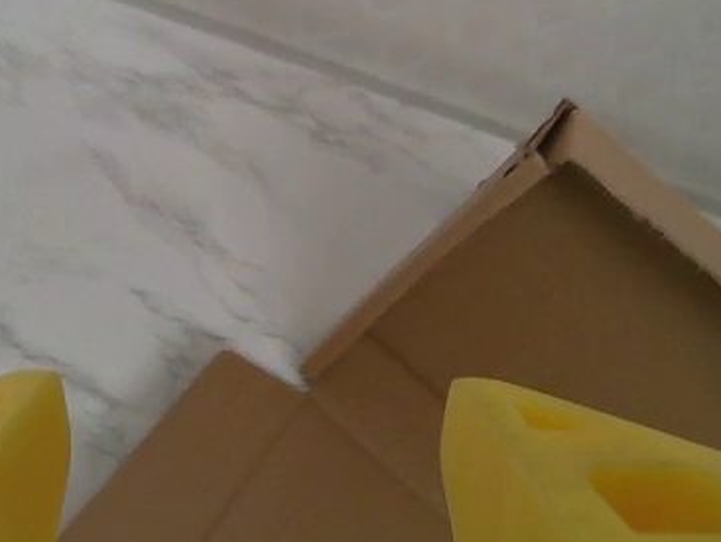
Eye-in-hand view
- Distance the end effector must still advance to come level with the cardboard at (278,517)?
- 13.7 centimeters
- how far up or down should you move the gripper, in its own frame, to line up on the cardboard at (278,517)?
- down: 20.5 centimeters
